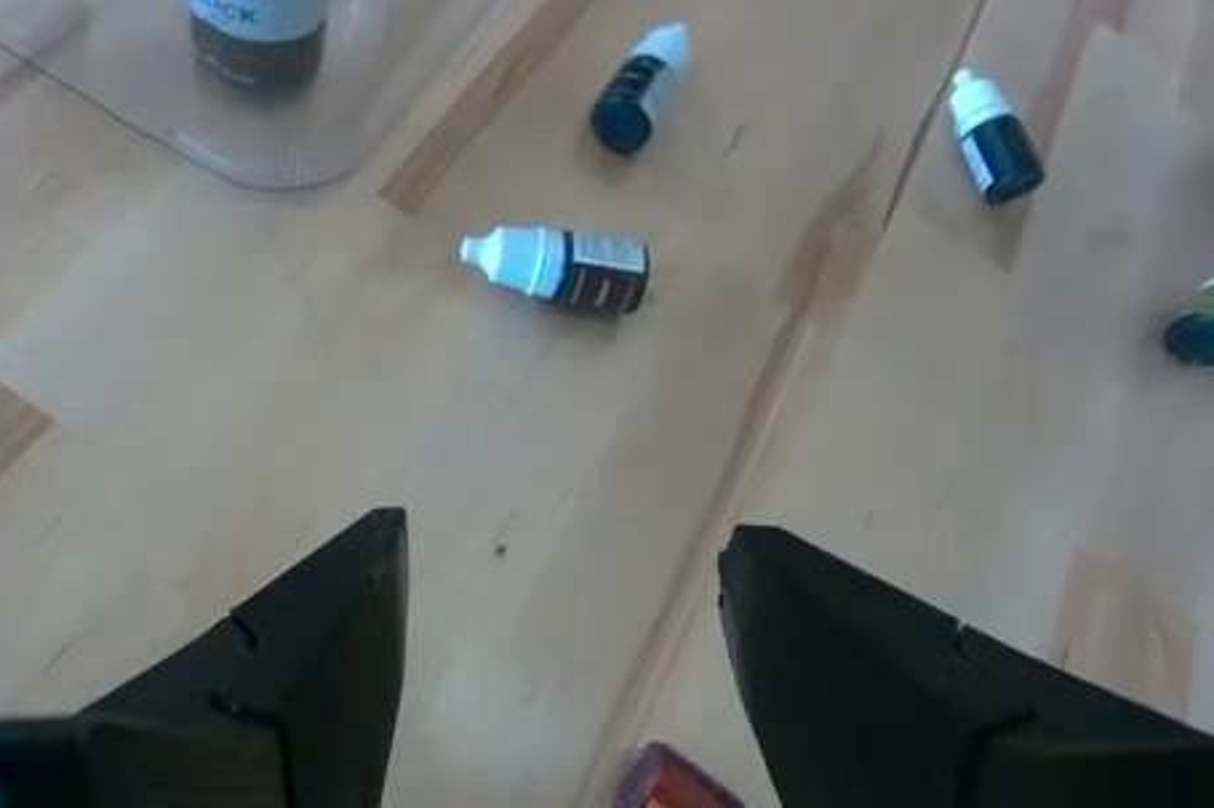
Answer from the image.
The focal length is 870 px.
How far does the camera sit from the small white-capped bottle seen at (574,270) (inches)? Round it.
9
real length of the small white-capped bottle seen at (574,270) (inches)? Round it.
2
